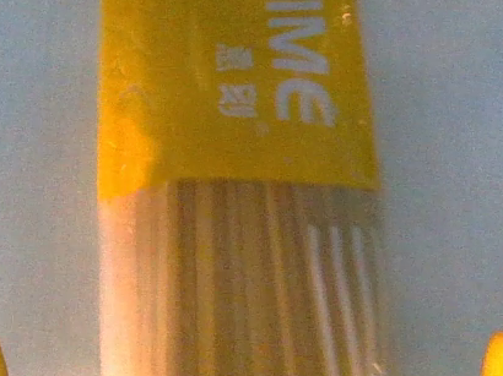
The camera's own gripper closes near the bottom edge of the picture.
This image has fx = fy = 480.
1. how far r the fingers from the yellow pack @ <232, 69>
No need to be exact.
about 7 cm
